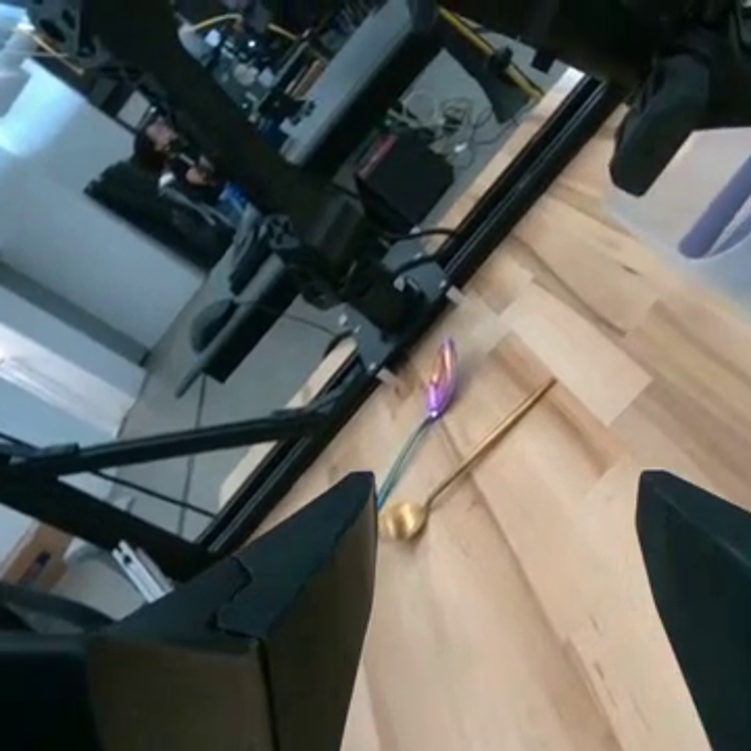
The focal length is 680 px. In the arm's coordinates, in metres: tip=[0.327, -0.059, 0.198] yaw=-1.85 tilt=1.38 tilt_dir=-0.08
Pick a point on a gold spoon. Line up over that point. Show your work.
Gold spoon: pixel (405, 514)
Going straight down, the gripper lands: right of the image
Error right in the image ≈ -0.253 m
Error up in the image ≈ 0.277 m
Image right, in the arm's axes = (cos(yaw), sin(yaw)) = (cos(-1.85), sin(-1.85)) = (-0.276, -0.961)
Image up, in the arm's axes = (-sin(yaw), cos(yaw)) = (0.961, -0.276)
Move = error right × image right + error up × image up = -0.253 × (-0.276, -0.961) + 0.277 × (0.961, -0.276) = (0.336, 0.167) m
Target = tip + move = (0.327, -0.059) + (0.336, 0.167) = (0.663, 0.108) m
Length of the move = √(0.336² + 0.167²) = 0.375 m
Lined up already (within 0.02 m)? 0.375 ≥ 0.02, so no
